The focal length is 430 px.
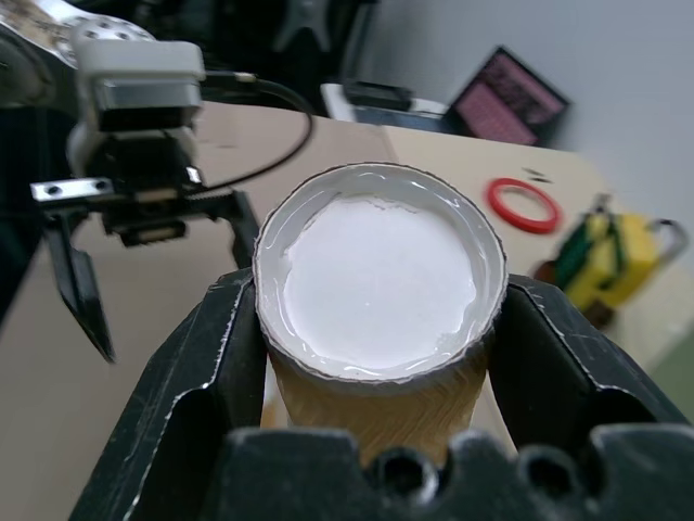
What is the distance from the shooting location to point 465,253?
0.09 metres

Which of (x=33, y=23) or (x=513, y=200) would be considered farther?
(x=513, y=200)

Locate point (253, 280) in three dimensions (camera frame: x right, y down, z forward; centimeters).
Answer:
(-1.8, 0.4, 8.9)

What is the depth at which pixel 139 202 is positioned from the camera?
223 millimetres

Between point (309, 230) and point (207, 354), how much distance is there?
3.8 centimetres

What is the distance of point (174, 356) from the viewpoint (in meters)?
0.06

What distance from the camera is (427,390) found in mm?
79

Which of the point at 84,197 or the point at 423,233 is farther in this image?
the point at 84,197

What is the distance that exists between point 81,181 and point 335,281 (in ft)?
0.58

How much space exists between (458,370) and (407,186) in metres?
0.04

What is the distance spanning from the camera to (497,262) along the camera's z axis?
85 millimetres

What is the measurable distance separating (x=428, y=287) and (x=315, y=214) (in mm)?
29

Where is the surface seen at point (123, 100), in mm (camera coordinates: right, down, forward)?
(-91, -67, 177)

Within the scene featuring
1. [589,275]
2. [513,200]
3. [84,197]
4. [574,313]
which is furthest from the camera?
[513,200]

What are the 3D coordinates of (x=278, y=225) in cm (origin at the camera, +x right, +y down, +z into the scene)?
(-1.3, -0.7, 9.1)

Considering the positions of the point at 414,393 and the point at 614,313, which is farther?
the point at 614,313

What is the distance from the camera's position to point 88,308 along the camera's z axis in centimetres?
18.5

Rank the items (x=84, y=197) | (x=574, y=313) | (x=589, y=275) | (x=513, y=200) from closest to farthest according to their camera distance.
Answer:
(x=574, y=313), (x=84, y=197), (x=589, y=275), (x=513, y=200)

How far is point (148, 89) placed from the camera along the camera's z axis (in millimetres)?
180

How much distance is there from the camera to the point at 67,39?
259 mm

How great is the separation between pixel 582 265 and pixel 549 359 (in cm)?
43.4

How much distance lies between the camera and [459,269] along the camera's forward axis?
0.09 meters

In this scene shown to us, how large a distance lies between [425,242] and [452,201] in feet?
0.04
